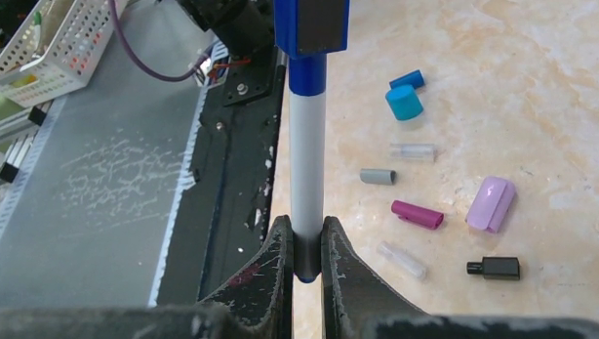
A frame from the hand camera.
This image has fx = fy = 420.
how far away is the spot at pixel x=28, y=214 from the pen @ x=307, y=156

661 millimetres.

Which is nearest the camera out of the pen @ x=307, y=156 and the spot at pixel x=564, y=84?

The pen @ x=307, y=156.

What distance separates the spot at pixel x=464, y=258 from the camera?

299 millimetres.

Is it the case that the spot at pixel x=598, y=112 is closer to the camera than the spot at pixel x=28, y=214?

Yep.

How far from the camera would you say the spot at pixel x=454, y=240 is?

309 millimetres.

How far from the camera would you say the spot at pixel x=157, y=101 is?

620 millimetres.

